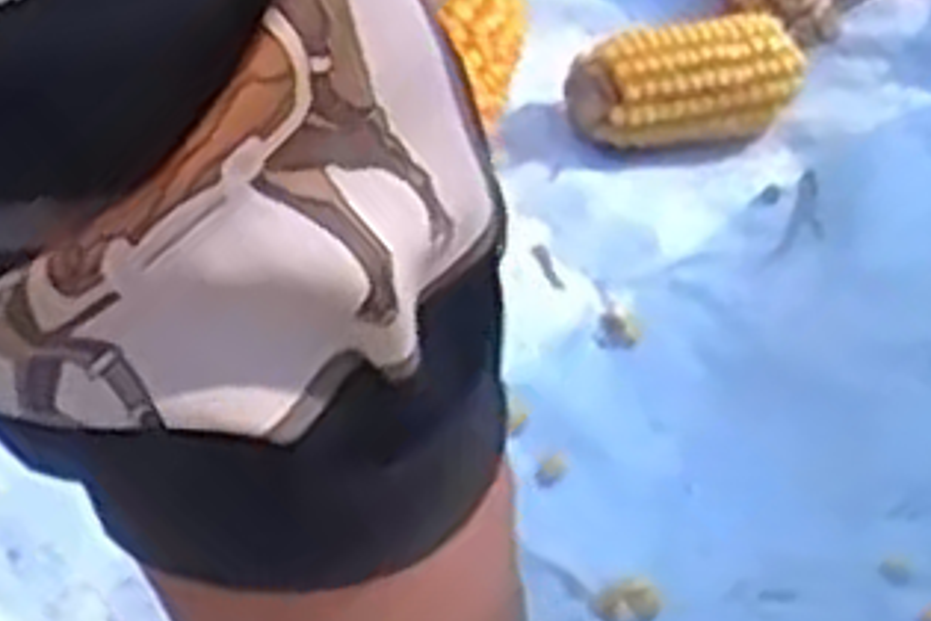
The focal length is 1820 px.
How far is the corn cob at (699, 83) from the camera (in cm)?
71.7
